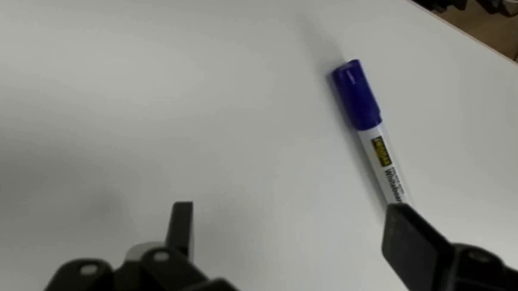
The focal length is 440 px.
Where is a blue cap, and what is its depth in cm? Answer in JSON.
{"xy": [361, 106], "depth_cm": 24.5}
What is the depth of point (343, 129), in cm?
25.6
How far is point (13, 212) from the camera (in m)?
0.19
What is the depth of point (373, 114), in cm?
24.8
